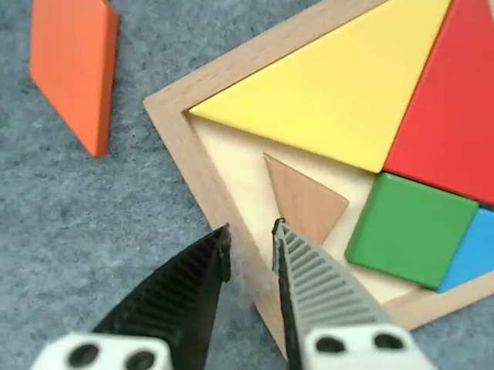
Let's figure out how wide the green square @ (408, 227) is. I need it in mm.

36mm

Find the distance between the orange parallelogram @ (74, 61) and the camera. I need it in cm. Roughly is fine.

11cm

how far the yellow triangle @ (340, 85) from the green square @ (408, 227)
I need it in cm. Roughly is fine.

6cm

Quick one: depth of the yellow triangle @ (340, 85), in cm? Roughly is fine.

11cm

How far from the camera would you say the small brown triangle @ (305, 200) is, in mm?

126mm

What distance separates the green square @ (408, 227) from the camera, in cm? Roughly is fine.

12cm

